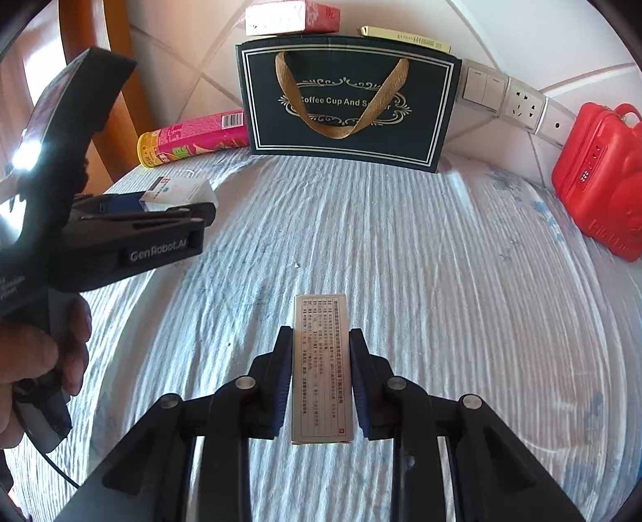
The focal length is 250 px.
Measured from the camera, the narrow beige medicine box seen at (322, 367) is 10.6 cm away.
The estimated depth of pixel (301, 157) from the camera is 34.4 cm.
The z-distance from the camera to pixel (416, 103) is 25.2 cm.
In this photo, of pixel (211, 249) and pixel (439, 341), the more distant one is pixel (211, 249).
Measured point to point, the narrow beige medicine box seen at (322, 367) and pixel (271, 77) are 31.1 cm apart.
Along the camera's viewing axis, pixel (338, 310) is 12.9 cm out.
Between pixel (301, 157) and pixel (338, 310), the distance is 27.9 cm.
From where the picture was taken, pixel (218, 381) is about 16.4 cm away.
